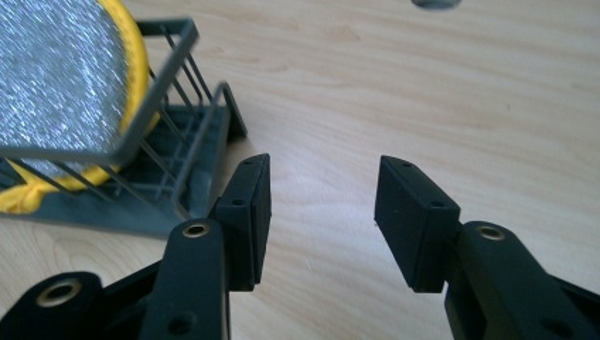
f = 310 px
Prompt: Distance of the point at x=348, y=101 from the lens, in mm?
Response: Approximately 255 millimeters.

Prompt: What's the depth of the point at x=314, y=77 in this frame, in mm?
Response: Roughly 276 millimeters.

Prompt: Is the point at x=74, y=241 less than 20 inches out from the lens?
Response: Yes

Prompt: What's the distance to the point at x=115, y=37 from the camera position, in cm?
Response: The depth is 15.7 centimeters.

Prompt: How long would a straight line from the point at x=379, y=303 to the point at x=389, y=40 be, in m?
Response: Somewhere around 0.232 meters.

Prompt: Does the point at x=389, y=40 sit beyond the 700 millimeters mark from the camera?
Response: No

